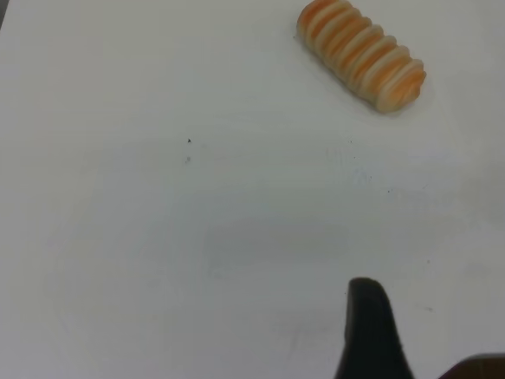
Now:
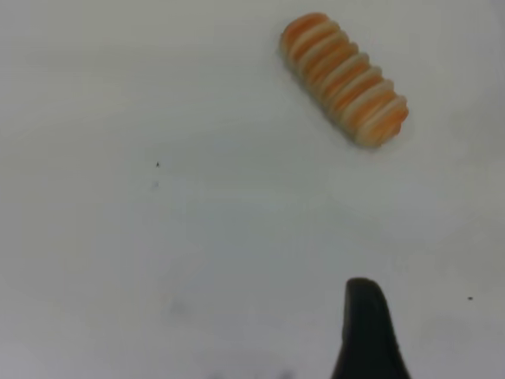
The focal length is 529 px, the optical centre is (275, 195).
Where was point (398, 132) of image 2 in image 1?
[417, 95]
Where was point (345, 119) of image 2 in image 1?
[364, 87]
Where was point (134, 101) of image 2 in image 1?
[163, 90]
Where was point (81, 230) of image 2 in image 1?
[119, 205]
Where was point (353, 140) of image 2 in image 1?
[374, 106]
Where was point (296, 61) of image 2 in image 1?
[313, 39]
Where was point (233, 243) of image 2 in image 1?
[264, 208]
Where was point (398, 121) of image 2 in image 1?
[416, 83]
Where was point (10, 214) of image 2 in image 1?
[52, 195]
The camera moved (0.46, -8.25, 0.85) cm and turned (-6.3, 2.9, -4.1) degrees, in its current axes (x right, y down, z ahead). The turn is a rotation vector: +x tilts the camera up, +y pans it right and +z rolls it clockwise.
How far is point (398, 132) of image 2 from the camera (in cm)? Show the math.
In image 1: (417, 95)
Lens distortion: small
Corrected for the turn = (417, 95) rotated by (6.3, -2.9, 4.1) degrees = (401, 45)
Shift in y = 45 − 132 = -87 px
Pixels from centre = 45 − 195 = -150 px
Depth = (focal length × move down − pixels from centre × move ahead) / shift = (529 × (-8.25) − (-150) × 0.85) / (-87) = (-4364.25 − (-127.5)) / (-87) = -4236.75 / (-87) = 48.7 cm
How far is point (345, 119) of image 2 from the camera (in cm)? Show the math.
In image 1: (364, 87)
Lens distortion: small
Corrected for the turn = (364, 87) rotated by (6.3, -2.9, 4.1) degrees = (349, 32)
Shift in y = 32 − 119 = -87 px
Pixels from centre = 32 − 195 = -163 px
Depth = (focal length × move down − pixels from centre × move ahead) / shift = (529 × (-8.25) − (-163) × 0.85) / (-87) = (-4364.25 − (-138.55)) / (-87) = -4225.7 / (-87) = 48.6 cm
